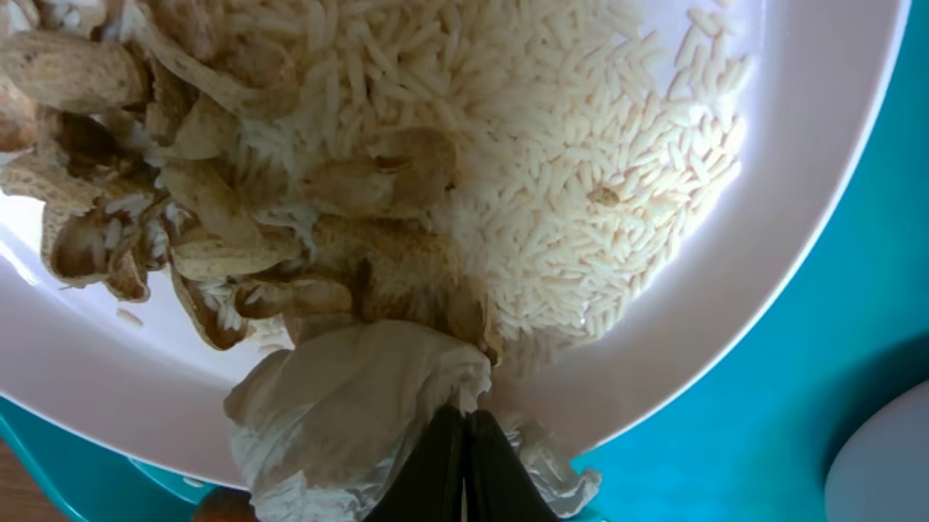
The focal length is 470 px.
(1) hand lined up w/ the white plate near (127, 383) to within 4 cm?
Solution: nope
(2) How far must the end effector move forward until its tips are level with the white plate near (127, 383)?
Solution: The along-axis distance from the fingertips to the white plate near (127, 383) works out to 0.8 in.
